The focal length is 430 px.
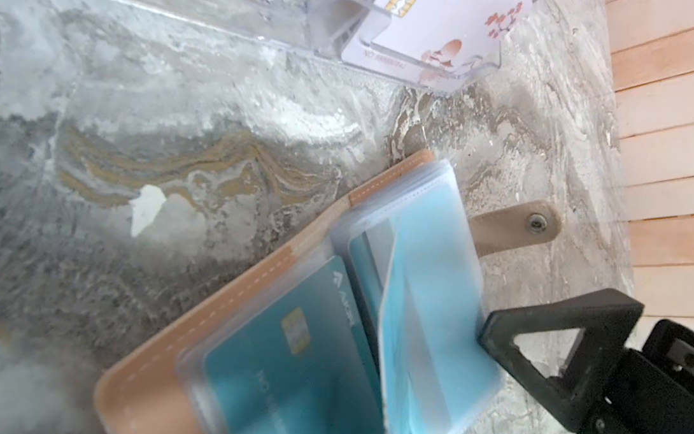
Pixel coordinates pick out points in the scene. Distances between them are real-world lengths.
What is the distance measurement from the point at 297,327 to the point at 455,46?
141 millimetres

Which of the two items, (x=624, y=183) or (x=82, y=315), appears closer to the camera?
(x=82, y=315)

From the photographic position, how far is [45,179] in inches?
4.01

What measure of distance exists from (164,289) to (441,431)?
11.3cm

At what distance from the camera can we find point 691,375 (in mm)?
168

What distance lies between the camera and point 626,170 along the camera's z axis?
0.614m

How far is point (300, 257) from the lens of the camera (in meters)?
0.130

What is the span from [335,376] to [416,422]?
4.3 cm

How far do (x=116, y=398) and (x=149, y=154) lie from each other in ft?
0.185

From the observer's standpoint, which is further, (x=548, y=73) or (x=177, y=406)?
(x=548, y=73)

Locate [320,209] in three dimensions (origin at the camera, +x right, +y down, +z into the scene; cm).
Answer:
(-0.9, -0.2, 15.8)

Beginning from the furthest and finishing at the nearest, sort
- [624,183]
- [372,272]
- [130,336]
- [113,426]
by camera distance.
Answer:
[624,183] > [372,272] > [130,336] > [113,426]

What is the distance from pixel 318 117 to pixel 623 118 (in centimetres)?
63.6

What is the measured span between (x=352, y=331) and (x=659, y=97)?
663 millimetres

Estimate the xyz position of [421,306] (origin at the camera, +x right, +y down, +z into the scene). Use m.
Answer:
(0.028, 0.032, 0.159)

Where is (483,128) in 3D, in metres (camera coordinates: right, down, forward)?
(0.085, -0.050, 0.257)

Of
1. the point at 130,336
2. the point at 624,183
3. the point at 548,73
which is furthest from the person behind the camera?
the point at 624,183

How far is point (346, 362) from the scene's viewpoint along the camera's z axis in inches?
5.38

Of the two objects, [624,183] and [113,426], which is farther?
[624,183]

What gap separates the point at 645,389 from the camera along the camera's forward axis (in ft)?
0.576

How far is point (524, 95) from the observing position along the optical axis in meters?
0.312

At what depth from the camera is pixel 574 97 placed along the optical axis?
0.409m

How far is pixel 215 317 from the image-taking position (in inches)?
4.25
